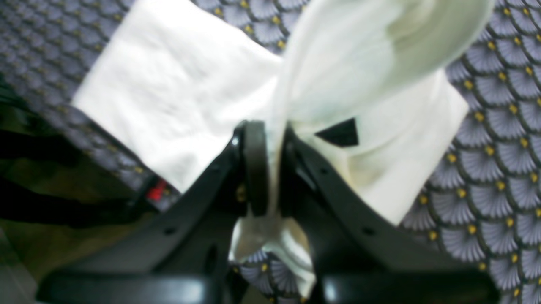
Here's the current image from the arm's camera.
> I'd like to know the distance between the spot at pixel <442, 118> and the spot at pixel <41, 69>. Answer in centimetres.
40.5
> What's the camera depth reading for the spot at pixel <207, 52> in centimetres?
21.8
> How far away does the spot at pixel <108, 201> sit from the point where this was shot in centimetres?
109.1
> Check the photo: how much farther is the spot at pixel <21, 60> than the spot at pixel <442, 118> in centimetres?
9.1
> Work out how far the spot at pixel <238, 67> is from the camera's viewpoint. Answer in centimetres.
21.2
